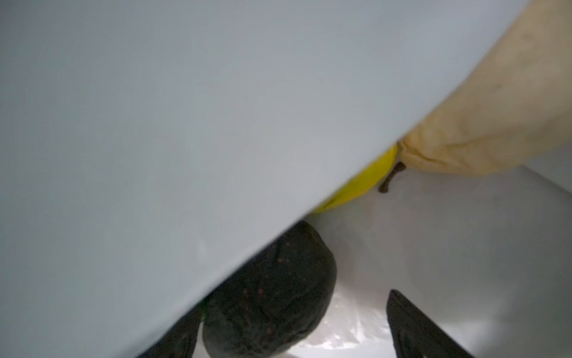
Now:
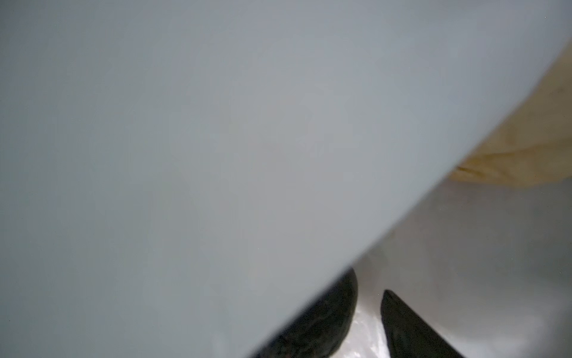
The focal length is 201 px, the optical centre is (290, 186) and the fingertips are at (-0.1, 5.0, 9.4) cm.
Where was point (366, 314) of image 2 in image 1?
[346, 299]
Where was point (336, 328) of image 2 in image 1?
[314, 305]
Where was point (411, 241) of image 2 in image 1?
[387, 230]
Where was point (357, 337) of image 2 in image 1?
[337, 320]
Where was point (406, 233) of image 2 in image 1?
[382, 223]
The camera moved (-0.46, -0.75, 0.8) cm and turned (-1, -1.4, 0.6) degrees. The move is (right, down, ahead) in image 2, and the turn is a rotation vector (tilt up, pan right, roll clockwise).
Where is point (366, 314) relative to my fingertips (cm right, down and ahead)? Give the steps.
Match in image 1: (346, 299)
Lens distortion: small
Corrected for the turn = (346, 299) rotated by (1, 1.4, -0.6) degrees = (352, 295)
Disparity in y = 295 - 314 = -19 px
Pixels from centre = 295 - 186 = 109 px
Depth = (focal length × move down - pixels from centre × move ahead) / disparity = (201 × (-0.75) - 109 × 0.8) / (-19) = (-150.75 - 87.2) / (-19) = -237.95 / (-19) = 12.5 cm
Right of the camera ≈ 4.7 cm
Down from the camera ≈ 7.5 cm
From the fingertips = (right, down, depth) - fingertips = (4.7, 7.5, 12.5) - (-0.1, 5.0, 9.4) = (4.8, 2.5, 3.1) cm
Is that point where the fingertips would close? no
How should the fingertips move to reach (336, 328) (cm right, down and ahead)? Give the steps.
Match in image 1: (314, 305)
Lens distortion: small
Corrected for the turn = (314, 305) rotated by (1, 1.4, -0.6) degrees = (320, 300)
Disparity in y = 300 - 328 = -28 px
Pixels from centre = 300 - 186 = 114 px
Depth = (focal length × move down - pixels from centre × move ahead) / disparity = (201 × (-0.75) - 114 × 0.8) / (-28) = (-150.75 - 91.2) / (-28) = -241.95 / (-28) = 8.6 cm
Right of the camera ≈ 2.0 cm
Down from the camera ≈ 5.7 cm
From the fingertips = (right, down, depth) - fingertips = (2.0, 5.7, 8.6) - (-0.1, 5.0, 9.4) = (2.1, 0.7, -0.8) cm
Is that point where the fingertips would close? maybe
